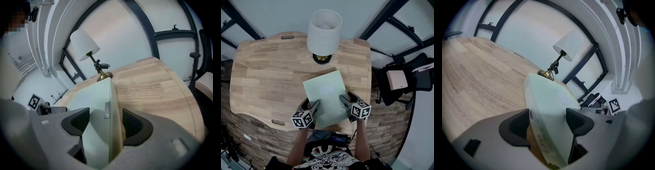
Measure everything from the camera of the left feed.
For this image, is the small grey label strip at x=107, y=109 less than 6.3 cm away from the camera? No.
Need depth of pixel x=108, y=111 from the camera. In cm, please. 8.6
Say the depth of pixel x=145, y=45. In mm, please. 446
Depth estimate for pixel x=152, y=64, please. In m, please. 0.219
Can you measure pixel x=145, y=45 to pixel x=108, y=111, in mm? 810
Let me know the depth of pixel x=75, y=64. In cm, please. 121.7
